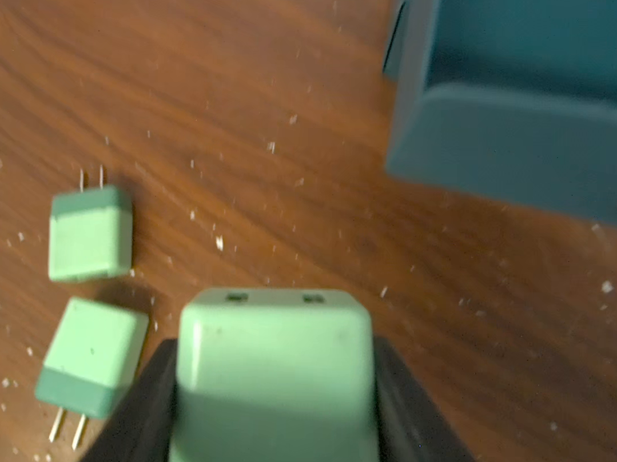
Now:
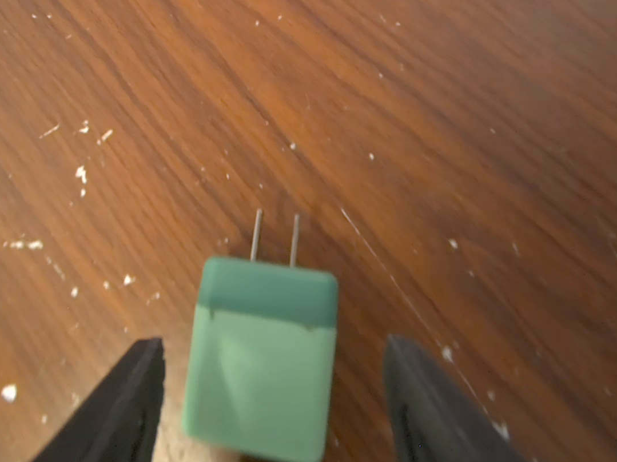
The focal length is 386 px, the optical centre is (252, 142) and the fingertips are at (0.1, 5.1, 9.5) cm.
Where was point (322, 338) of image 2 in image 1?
[111, 212]
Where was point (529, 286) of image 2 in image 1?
[228, 171]
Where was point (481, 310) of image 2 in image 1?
[207, 189]
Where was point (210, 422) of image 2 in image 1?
[59, 267]
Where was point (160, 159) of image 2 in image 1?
[33, 168]
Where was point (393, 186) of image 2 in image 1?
[160, 145]
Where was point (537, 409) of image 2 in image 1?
[234, 225]
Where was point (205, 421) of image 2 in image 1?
[57, 267]
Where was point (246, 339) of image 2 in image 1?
[74, 225]
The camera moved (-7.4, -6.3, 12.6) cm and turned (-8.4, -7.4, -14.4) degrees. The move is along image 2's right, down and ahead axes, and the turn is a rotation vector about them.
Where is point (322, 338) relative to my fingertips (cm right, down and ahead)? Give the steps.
Same point in image 1: (111, 212)
Lens distortion: small
With the camera's turn undone = (111, 212) rotated by (8.4, 7.4, 14.4) degrees = (161, 124)
Disparity in y = 124 - 338 = -214 px
Pixels from centre = 124 - 142 = -18 px
Depth = (focal length * move down - pixels from centre * move ahead) / disparity = (386 * (-6.3) - (-18) * 12.6) / (-214) = (-2431.8 - (-226.8)) / (-214) = -2205 / (-214) = 10.3 cm
Right of the camera ~ 1.8 cm
Down from the camera ~ 4.9 cm
From the fingertips = (right, down, depth) - fingertips = (1.8, 4.9, 10.3) - (0.1, 5.1, 9.5) = (1.7, -0.2, 0.8) cm
Between the fingers? maybe
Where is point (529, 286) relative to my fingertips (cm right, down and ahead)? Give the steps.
Same point in image 1: (228, 171)
Lens distortion: small
With the camera's turn undone = (228, 171) rotated by (8.4, 7.4, 14.4) degrees = (278, 114)
Disparity in x = 278 - 529 = -251 px
Pixels from centre = 278 - 252 = 26 px
Depth = (focal length * move right - pixels from centre * move ahead) / disparity = (386 * (-7.4) - 26 * 12.6) / (-251) = (-2856.4 - 327.6) / (-251) = -3184 / (-251) = 12.7 cm
Right of the camera ~ 9.1 cm
Down from the camera ~ 4.4 cm
From the fingertips = (right, down, depth) - fingertips = (9.1, 4.4, 12.7) - (0.1, 5.1, 9.5) = (9.0, -0.7, 3.2) cm
Between the fingers? no
